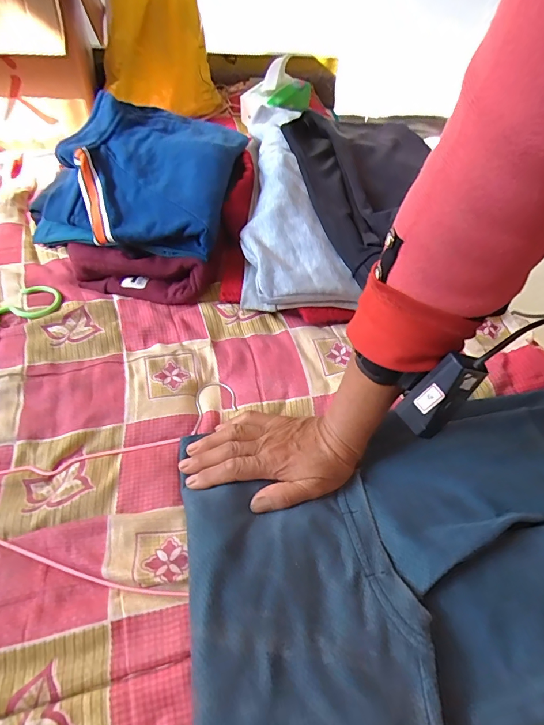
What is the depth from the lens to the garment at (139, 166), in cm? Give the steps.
Edges: (55, 153), (225, 202)
Actual span parallel to the image plane ≈ 25.7 cm
Apparent span = √((225 − 55)² + (202 − 153)²) = 177 px
Focal length ≈ 410 px
Distance from the camera = focal length × actual span / apparent span = 410 × 25.7 / 177 = 59.5 cm
